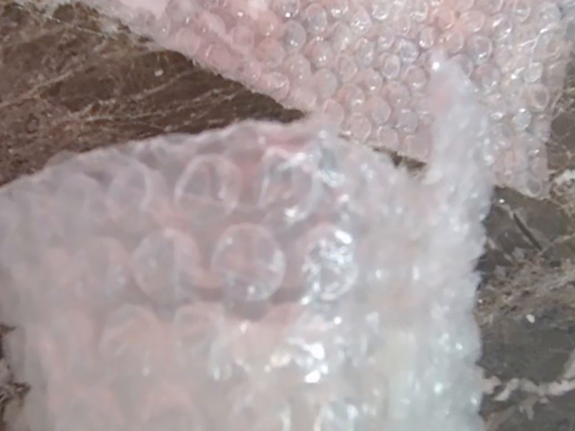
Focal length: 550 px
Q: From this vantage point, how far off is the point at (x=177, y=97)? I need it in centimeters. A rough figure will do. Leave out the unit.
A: 17
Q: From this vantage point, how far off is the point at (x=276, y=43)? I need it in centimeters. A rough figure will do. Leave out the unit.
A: 18
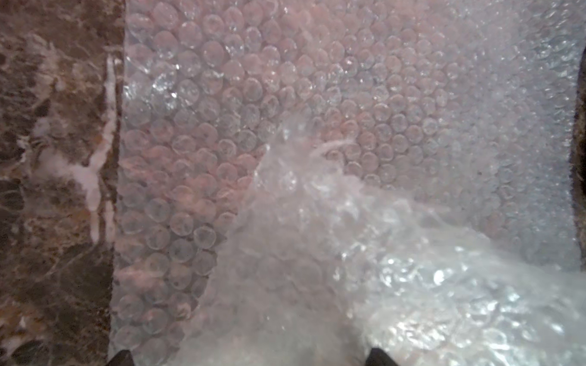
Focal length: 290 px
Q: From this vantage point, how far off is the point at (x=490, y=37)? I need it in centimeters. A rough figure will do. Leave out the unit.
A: 21
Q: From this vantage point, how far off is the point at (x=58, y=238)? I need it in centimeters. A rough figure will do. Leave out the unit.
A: 9
